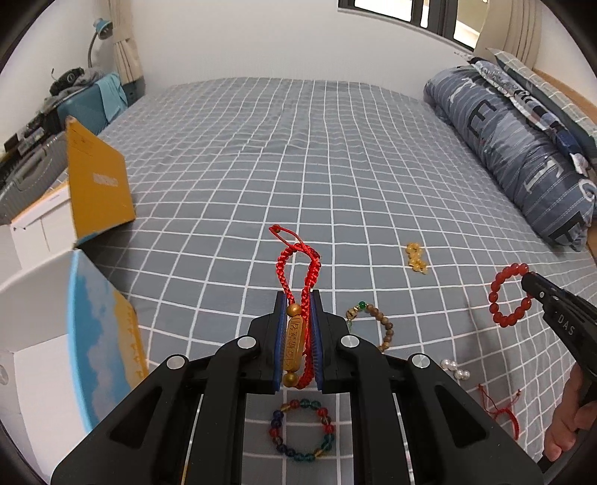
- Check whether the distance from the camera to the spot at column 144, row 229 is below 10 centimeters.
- no
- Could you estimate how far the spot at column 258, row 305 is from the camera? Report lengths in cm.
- Roughly 24.2 centimeters from the viewpoint.
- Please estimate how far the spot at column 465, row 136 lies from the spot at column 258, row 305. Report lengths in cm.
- Somewhere around 92.7 centimeters.
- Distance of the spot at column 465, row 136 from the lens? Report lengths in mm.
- Somewhere near 631 millimeters.
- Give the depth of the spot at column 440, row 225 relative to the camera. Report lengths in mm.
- Depth: 354 millimeters.
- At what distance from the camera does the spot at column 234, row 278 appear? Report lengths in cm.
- Estimated at 26.4 centimeters.
